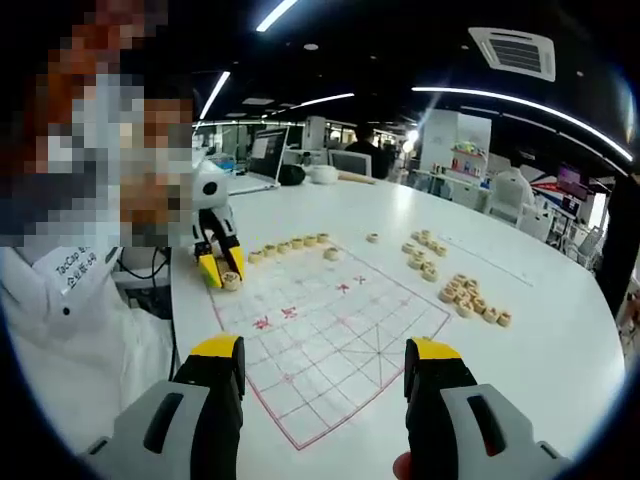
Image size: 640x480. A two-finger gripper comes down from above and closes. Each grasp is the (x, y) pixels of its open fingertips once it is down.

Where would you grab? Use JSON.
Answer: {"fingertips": [[400, 259], [430, 258]]}

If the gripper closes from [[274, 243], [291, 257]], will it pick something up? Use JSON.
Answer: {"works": true}

